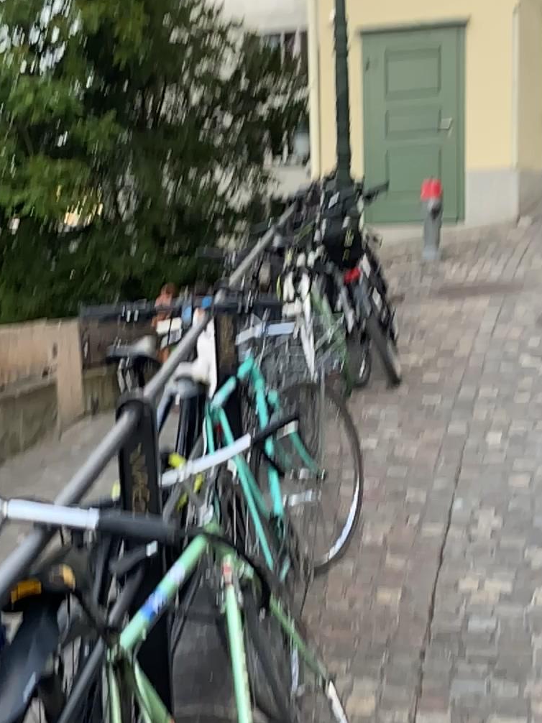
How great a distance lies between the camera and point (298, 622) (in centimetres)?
358

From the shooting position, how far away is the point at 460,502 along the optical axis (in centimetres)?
453

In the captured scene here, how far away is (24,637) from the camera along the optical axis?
5.61ft

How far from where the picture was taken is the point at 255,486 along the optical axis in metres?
3.33

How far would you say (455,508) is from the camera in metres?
4.48

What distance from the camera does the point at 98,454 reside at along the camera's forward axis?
2.00 meters

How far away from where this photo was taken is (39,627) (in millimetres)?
1758

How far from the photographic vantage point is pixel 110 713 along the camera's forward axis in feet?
6.76
